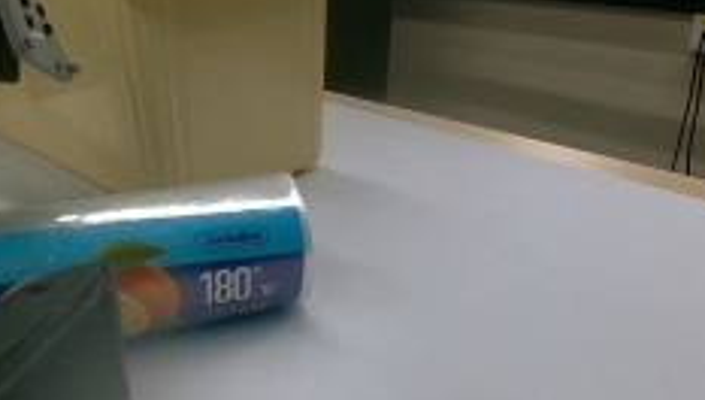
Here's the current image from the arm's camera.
Input: Which sits further from the lens, the spot at pixel (352, 134) or the spot at pixel (43, 34)?
Output: The spot at pixel (352, 134) sits farther back.
Input: How far is the spot at pixel (555, 116) from where the picture was taken?
Output: That's 1655 mm.
Input: What's the camera's distance to the spot at pixel (437, 268)?
Output: The camera is 327 mm from the spot at pixel (437, 268).
Input: How far is the spot at pixel (618, 183) from where the picture was taken?
Output: Roughly 425 mm from the viewpoint.
Input: What's the camera depth reading for the spot at pixel (316, 240)?
Output: Around 358 mm.
Input: does the spot at pixel (458, 189) exceed 240 mm in distance from the camera
Output: yes
